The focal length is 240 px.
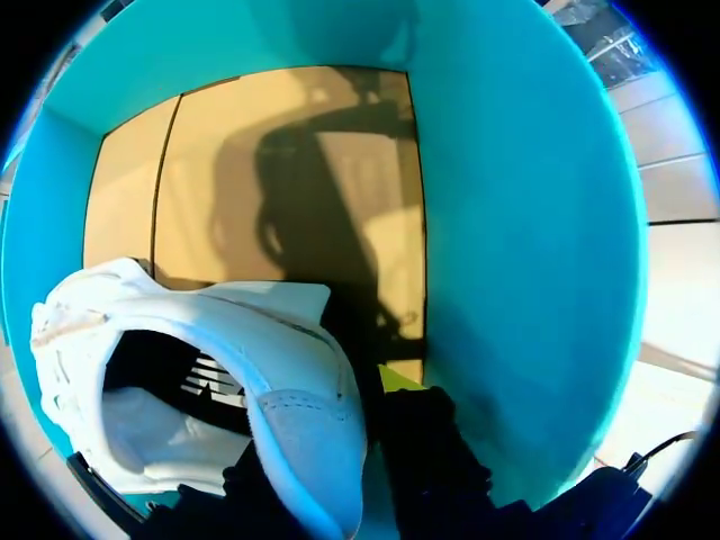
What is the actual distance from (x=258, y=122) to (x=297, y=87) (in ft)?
0.144

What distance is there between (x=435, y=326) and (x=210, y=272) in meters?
0.156

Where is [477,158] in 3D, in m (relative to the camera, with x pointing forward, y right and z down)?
(0.087, 0.053, -0.052)

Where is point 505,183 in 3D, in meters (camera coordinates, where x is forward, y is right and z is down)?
(0.072, 0.055, -0.034)

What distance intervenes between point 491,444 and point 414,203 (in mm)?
149

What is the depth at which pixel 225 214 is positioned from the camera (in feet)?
0.468

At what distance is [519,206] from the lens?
67 mm

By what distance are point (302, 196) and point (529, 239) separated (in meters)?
0.132

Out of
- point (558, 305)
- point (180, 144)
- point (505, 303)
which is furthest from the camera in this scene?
point (180, 144)

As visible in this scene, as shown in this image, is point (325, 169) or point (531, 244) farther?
point (325, 169)

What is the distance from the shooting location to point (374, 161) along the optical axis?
15.0 centimetres

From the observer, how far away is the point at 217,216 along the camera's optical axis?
0.466 feet

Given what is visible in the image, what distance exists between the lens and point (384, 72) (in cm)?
14.7

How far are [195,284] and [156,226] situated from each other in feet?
0.207

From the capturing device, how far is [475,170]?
0.091 metres

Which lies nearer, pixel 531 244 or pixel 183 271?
pixel 531 244

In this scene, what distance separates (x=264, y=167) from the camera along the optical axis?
0.144 meters

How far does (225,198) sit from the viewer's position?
0.466 feet

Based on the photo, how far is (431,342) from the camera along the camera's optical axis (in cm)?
14.9

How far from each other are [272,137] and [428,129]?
0.109 metres

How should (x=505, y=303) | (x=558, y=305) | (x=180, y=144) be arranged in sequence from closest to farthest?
(x=558, y=305), (x=505, y=303), (x=180, y=144)

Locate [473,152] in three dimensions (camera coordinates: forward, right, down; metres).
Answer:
(0.089, 0.053, -0.056)
